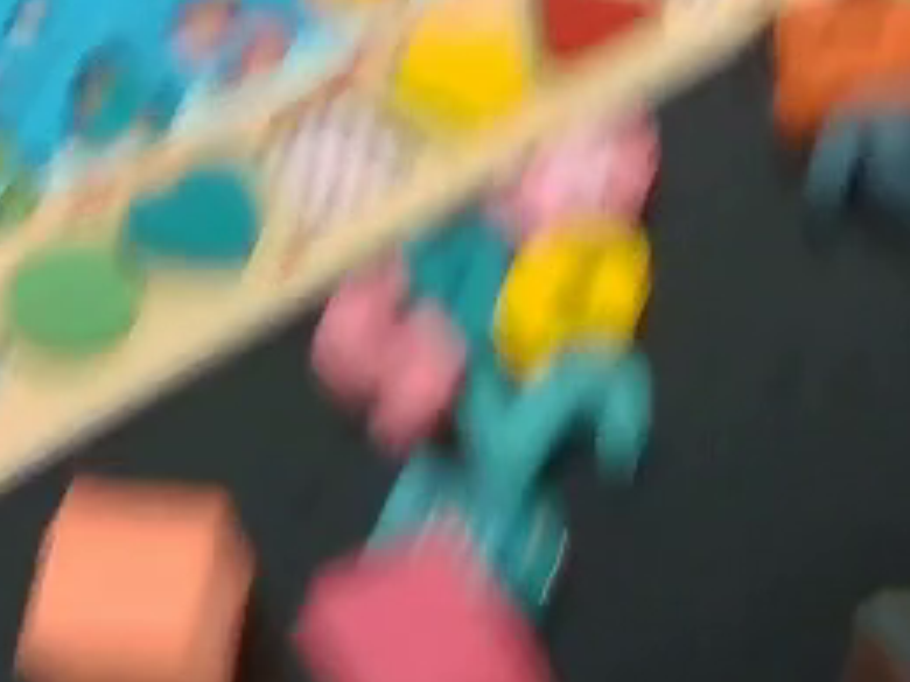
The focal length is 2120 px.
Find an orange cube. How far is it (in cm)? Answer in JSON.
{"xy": [127, 648], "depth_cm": 43.5}
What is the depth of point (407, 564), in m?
0.432
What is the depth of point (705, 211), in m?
0.511
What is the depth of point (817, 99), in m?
0.520
